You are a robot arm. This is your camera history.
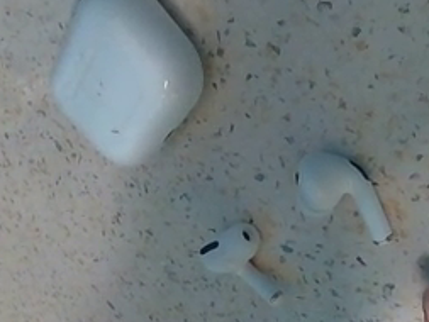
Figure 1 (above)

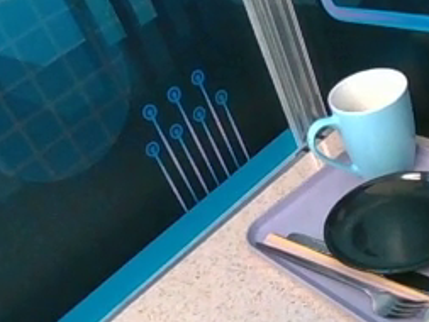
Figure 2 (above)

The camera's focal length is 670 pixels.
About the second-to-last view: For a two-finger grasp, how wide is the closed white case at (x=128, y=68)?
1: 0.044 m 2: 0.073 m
1: 0.044 m
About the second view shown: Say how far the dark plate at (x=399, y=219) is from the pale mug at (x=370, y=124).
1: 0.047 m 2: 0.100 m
2: 0.100 m
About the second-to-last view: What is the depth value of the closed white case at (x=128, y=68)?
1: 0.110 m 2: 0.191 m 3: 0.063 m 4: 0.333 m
2: 0.191 m
